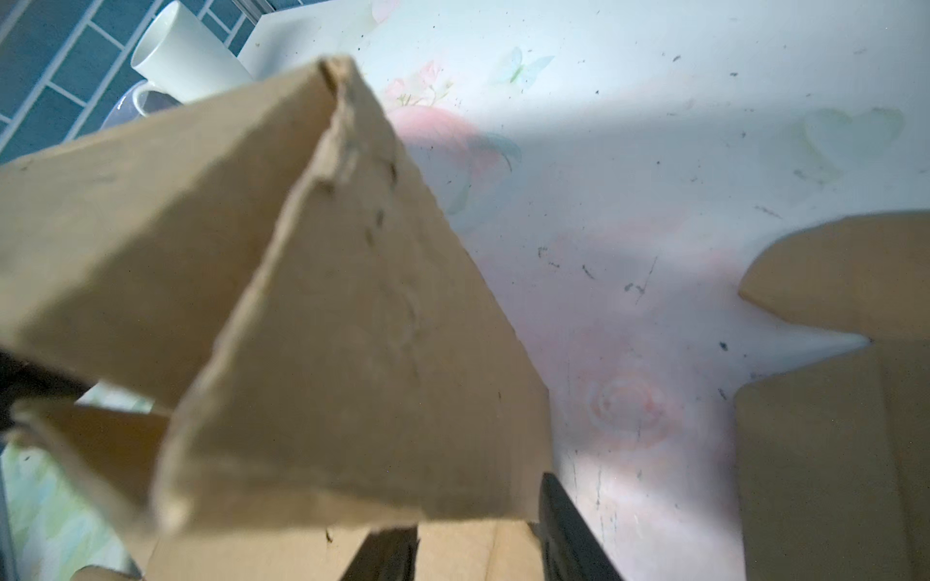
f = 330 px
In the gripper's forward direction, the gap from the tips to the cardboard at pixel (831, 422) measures 3 cm.
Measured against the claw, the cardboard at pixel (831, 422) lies right.
